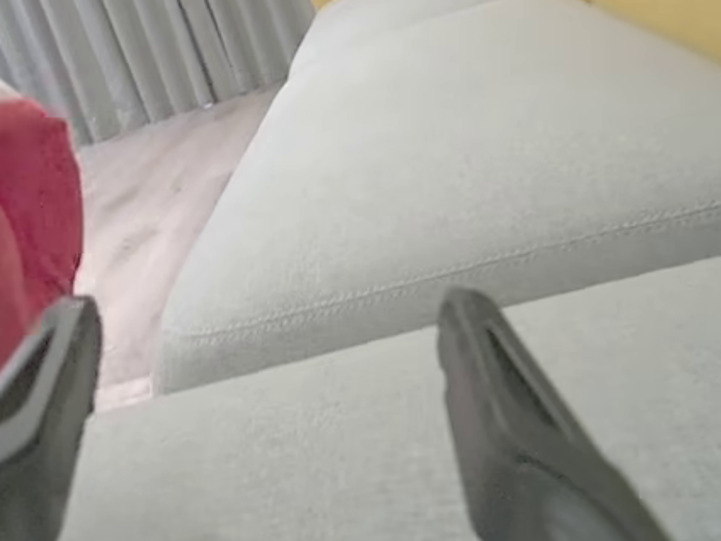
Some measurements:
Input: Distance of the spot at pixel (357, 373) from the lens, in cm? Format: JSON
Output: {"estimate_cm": 43.4}
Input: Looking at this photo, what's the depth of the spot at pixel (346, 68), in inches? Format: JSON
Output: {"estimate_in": 53.1}
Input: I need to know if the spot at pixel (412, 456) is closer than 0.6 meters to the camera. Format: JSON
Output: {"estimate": true}
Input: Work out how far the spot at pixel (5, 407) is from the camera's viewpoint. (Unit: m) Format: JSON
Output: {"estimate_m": 0.087}
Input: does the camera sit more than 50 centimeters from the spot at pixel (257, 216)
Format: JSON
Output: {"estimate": true}
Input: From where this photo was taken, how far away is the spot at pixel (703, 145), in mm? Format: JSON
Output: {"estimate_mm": 647}
